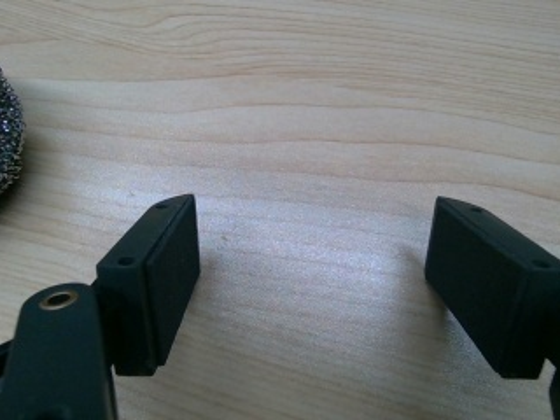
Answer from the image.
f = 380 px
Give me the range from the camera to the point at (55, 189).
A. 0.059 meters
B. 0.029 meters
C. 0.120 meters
C
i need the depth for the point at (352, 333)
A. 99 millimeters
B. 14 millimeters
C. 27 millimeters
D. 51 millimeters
A
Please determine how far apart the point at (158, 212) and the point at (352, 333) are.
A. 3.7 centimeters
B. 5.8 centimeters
B
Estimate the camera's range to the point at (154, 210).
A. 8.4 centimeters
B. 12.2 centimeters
A
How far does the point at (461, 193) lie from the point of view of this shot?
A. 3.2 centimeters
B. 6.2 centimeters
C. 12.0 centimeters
C
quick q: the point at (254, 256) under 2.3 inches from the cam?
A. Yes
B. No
B
